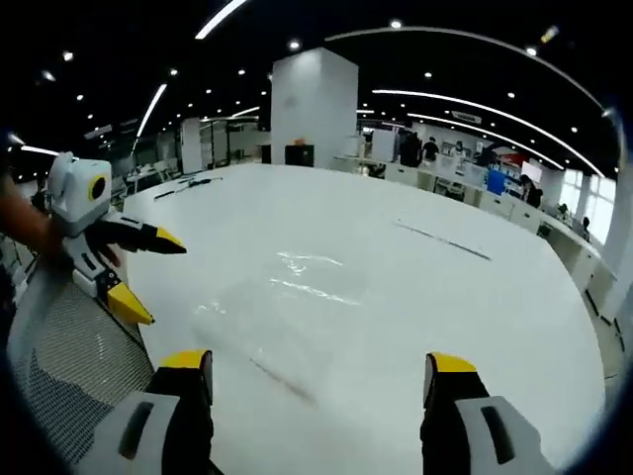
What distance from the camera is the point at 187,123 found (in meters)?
3.999

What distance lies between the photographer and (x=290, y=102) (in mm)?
2533

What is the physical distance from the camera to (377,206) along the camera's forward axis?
67.6cm

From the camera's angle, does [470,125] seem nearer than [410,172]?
No

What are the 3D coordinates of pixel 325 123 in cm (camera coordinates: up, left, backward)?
(190.0, -12.6, -265.0)

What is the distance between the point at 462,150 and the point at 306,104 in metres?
4.768

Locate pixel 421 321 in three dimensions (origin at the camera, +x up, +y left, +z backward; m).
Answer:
(-0.093, -0.142, -0.249)

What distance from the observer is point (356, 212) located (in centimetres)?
60.9

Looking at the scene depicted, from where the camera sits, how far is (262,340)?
0.724 feet

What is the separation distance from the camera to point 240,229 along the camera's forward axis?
48.0 centimetres

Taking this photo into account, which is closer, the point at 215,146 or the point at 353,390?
the point at 353,390

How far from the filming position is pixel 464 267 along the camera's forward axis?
36.5cm

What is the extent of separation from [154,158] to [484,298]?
644.8 cm

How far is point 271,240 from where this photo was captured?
43.3 centimetres

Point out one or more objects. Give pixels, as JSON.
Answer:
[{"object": "clear zip bag", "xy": [287, 317]}]

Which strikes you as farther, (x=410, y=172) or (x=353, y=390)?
(x=410, y=172)

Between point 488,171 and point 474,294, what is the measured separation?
2.645 m

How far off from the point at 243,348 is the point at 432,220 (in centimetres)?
64.1
